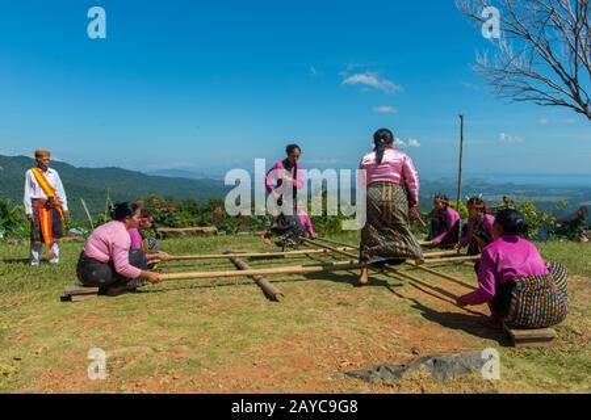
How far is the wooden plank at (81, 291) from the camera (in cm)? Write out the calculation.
Opposite edges: (63, 293), (98, 288)
Real span ~ 39.7 cm
Span in pixels = sqrt((98 - 63)**2 + (293 - 288)**2) = 35 px
Focal length ~ 430 px
Distance = focal length * real span / span in pixels = 430 * 39.7 / 35 = 487.7 cm
